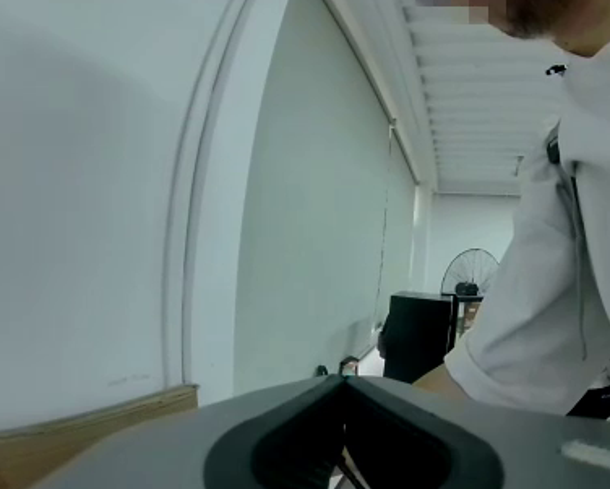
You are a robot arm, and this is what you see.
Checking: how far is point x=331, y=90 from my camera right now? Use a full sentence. Point x=331, y=90 is at a depth of 119 centimetres.
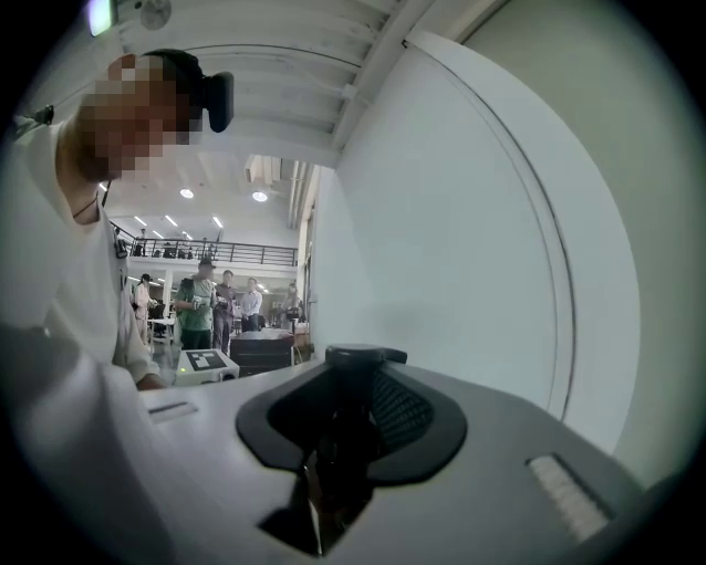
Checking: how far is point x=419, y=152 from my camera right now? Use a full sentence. Point x=419, y=152 is at a depth of 45 centimetres.
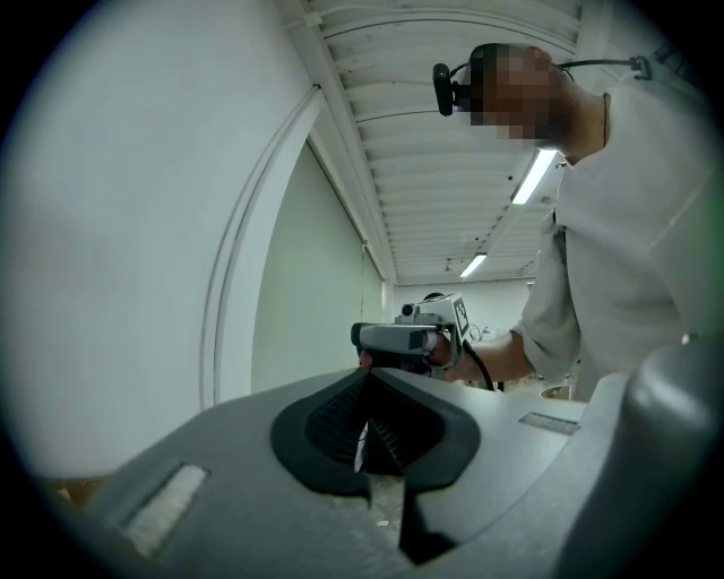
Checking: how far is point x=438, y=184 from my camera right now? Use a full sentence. Point x=438, y=184 is at a depth of 177 centimetres.
